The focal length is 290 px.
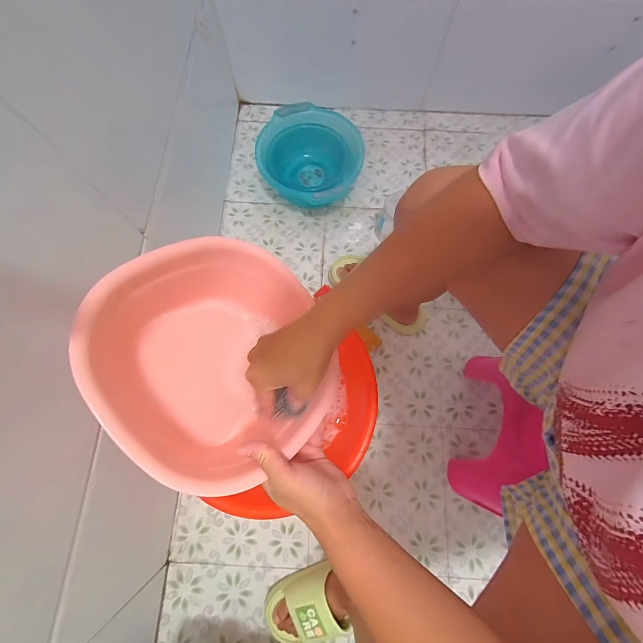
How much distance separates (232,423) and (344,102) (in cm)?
127.3

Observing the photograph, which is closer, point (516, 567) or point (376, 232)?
point (516, 567)

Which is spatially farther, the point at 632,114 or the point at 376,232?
the point at 376,232

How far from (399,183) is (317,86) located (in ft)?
1.738

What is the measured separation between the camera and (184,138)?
84.8 cm

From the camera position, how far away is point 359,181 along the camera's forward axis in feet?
2.968

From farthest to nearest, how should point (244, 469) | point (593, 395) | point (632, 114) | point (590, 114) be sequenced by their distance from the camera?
point (244, 469) → point (593, 395) → point (590, 114) → point (632, 114)

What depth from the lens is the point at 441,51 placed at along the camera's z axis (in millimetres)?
893

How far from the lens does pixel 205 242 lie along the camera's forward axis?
0.316 meters

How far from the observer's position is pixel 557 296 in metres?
0.317

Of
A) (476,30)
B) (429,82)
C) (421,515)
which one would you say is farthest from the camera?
(429,82)

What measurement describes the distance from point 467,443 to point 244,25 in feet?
4.273

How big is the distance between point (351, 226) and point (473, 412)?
1.959 ft

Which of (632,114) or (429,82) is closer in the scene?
(632,114)

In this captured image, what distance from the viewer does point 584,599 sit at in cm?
26.6

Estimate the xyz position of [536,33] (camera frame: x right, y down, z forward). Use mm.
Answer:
(576, -772, 787)

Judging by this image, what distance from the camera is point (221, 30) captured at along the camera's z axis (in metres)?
0.884

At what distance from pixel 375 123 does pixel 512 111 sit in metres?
0.489

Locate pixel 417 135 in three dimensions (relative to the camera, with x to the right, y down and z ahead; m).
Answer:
(0.313, -0.609, 0.963)

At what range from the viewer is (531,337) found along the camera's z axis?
1.172 feet

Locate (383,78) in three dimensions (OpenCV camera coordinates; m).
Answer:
(0.215, -0.848, 1.027)

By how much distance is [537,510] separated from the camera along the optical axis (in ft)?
1.182

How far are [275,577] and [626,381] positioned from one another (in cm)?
72.6
